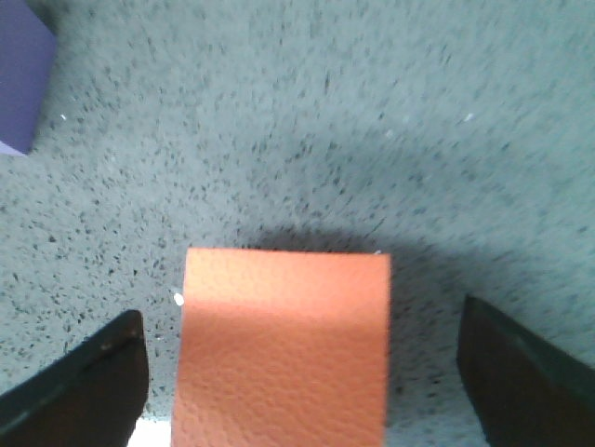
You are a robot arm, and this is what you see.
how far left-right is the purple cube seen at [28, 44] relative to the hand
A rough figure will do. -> left by 0.12 meters
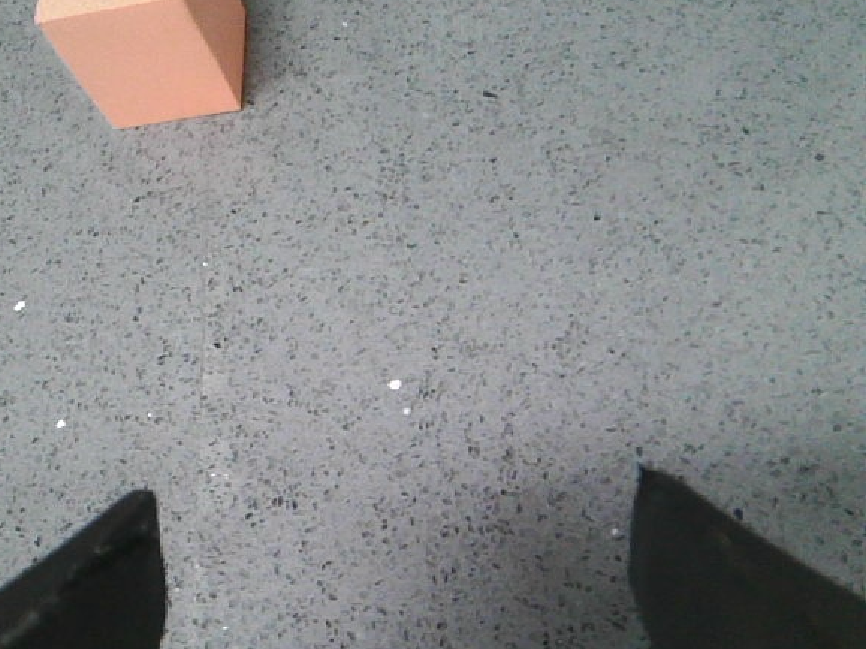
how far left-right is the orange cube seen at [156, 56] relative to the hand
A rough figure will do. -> left by 0.10 meters
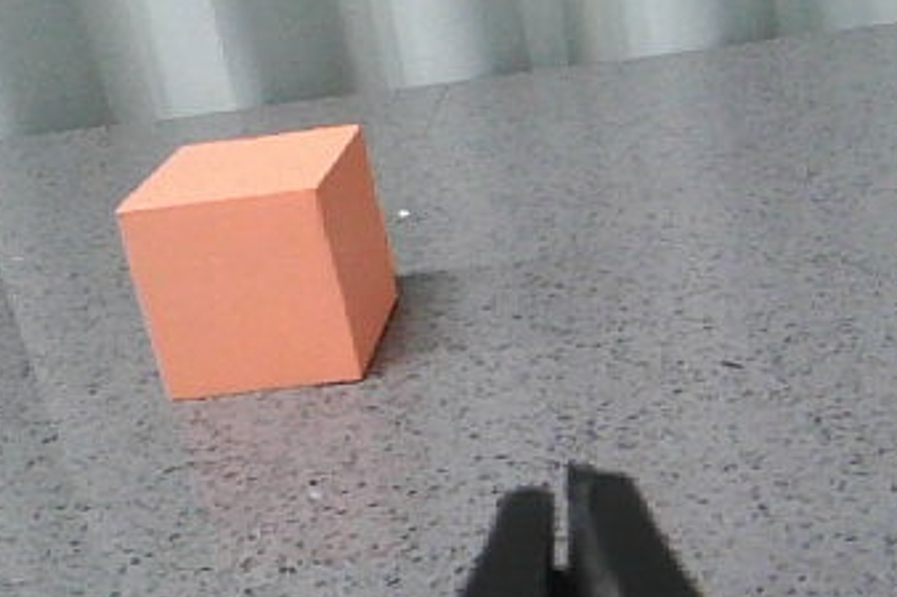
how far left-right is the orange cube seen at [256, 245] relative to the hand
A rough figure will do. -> left by 0.09 meters
